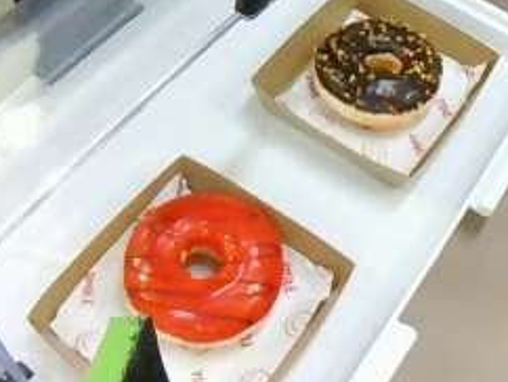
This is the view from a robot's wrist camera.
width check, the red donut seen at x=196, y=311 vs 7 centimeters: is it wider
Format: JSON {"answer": true}
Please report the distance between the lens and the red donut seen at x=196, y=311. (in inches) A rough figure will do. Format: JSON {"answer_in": 16}
